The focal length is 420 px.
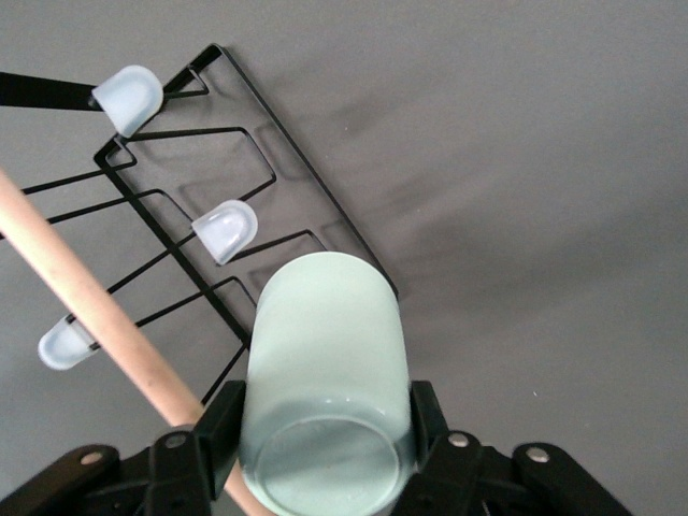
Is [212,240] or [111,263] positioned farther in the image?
[111,263]

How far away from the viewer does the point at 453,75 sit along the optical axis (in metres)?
0.285

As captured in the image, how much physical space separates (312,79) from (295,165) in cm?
6.2

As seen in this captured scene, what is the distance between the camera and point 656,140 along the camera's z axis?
285 mm

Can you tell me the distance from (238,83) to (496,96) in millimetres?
183

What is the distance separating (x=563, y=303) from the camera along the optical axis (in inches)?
12.74

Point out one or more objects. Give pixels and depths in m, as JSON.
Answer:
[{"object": "grey-green cup", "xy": [324, 387], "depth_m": 0.121}]

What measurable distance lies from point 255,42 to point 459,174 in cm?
17.3

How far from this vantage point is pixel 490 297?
1.075 ft

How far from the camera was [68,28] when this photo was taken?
0.982 feet

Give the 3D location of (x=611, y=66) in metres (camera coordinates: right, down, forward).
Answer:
(0.176, -0.129, 0.274)

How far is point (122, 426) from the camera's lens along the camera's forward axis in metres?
0.397

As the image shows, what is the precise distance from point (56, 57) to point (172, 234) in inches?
6.02

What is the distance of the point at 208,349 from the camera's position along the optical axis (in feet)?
1.193

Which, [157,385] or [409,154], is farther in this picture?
[409,154]

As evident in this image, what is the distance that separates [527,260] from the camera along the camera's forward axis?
31.7 centimetres

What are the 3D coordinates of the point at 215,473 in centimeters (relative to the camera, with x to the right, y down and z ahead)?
(-4.0, 6.5, 12.5)

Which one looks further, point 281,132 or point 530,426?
point 530,426
